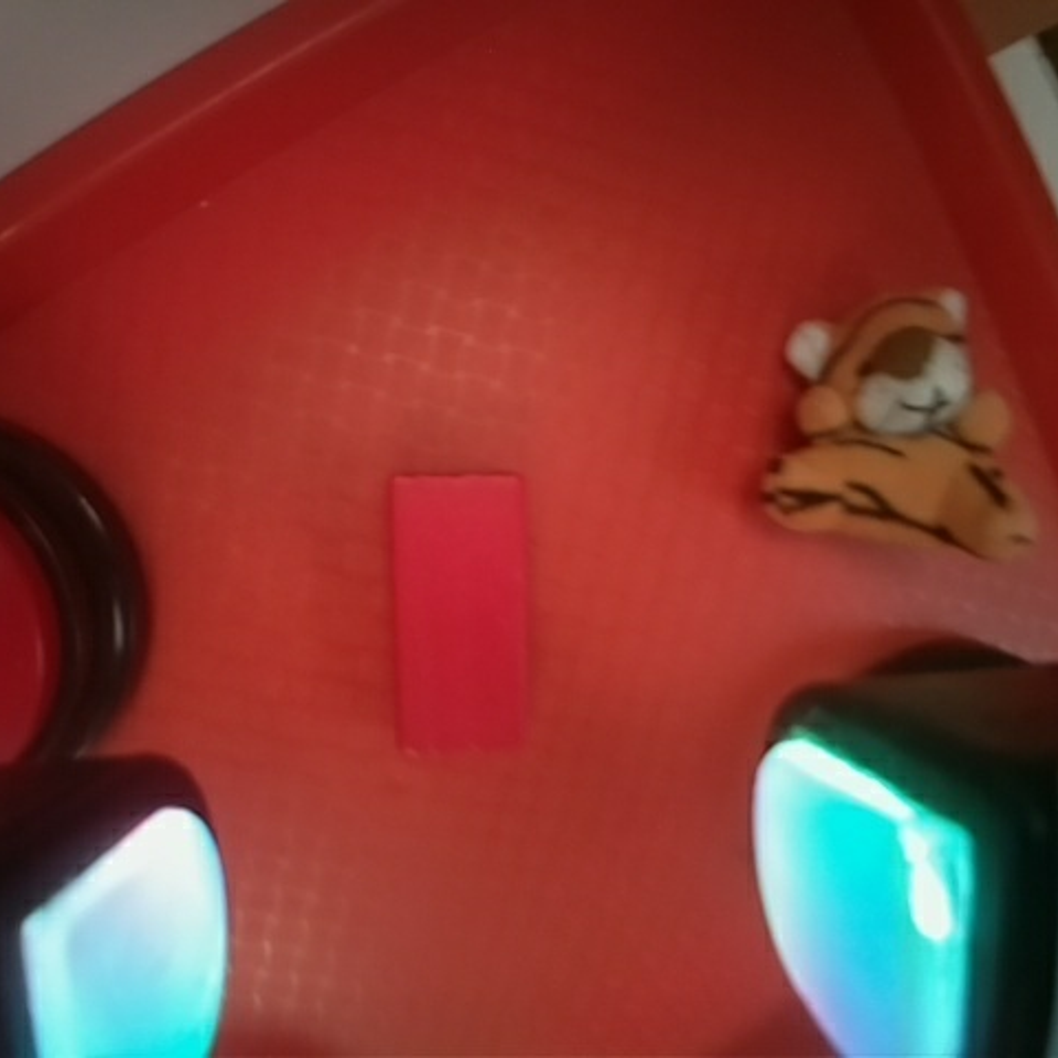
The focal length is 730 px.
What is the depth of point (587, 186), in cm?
15.5
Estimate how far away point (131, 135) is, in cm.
12.5
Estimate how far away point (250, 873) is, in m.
0.168
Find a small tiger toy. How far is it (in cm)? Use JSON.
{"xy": [895, 468], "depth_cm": 14.9}
